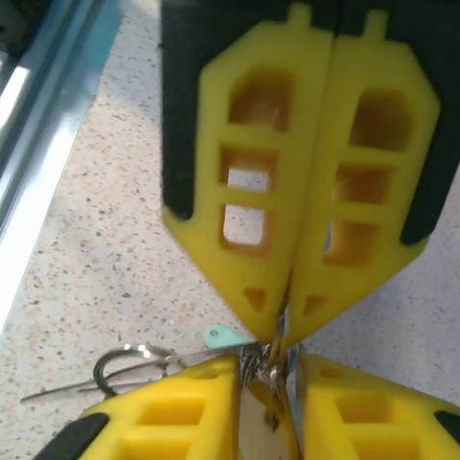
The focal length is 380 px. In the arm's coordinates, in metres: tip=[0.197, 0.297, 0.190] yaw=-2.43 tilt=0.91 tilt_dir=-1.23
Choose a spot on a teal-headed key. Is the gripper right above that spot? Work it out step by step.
Teal-headed key: pixel (224, 335)
Spot straight below the gripper: (268, 373)
Error right in the image ≈ 0.048 m (measured in the arm's xy plane; from this camera angle, the point appears left of the landing spot)
Error up in the image ≈ 0.028 m
Image right, in the arm's axes = (cos(yaw), sin(yaw)) = (cos(-2.43), sin(-2.43)) = (-0.757, -0.653)
Image up, in the arm's axes = (-sin(yaw), cos(yaw)) = (0.653, -0.757)
Move = error right × image right + error up × image up = 0.048 × (-0.757, -0.653) + 0.028 × (0.653, -0.757) = (-0.018, -0.053) m
Target = tip + move = (0.197, 0.297) + (-0.018, -0.053) = (0.179, 0.244) m
Length of the move = √((-0.018)² + (-0.053)²) = 0.056 m
Lined up (within 0.02 m)? 0.056 ≥ 0.02, so no
